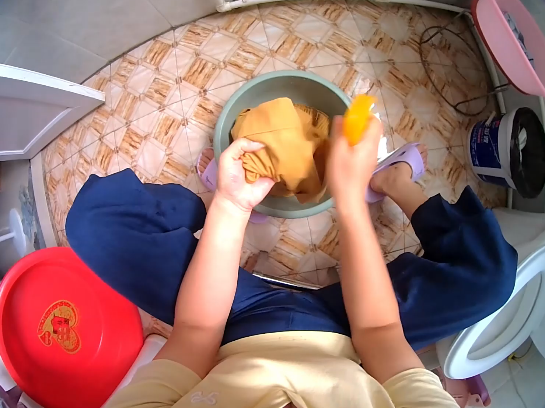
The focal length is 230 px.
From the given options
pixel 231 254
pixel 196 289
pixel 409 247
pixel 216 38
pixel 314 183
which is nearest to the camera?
pixel 196 289

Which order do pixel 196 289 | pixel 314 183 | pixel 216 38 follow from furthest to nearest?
pixel 216 38
pixel 314 183
pixel 196 289

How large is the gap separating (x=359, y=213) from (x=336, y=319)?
7.53 inches

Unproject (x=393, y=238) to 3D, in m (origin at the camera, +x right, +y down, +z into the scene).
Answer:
(0.388, 0.112, 0.649)

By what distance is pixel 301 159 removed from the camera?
29.8 centimetres

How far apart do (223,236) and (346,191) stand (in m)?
0.176

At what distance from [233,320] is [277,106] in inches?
13.30

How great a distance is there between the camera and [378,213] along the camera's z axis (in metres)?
0.631

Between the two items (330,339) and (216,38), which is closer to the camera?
(330,339)

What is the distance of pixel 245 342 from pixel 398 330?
0.775 ft

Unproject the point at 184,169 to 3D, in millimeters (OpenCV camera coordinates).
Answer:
(-269, -105, 648)

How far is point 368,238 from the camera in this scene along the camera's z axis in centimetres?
28.3

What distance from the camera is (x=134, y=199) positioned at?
11.74 inches

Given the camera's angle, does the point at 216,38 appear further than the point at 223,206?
Yes

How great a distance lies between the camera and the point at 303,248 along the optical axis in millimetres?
666

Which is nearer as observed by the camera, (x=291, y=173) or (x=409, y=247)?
(x=291, y=173)

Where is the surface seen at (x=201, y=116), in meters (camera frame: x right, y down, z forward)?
(-0.210, -0.260, 0.616)

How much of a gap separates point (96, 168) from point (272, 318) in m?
0.838

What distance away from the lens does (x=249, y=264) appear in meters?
0.681

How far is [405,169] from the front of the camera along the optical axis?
51.6cm

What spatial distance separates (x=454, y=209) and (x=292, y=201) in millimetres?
372

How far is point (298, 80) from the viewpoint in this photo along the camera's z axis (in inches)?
24.84

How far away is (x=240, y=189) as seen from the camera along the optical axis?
313 millimetres
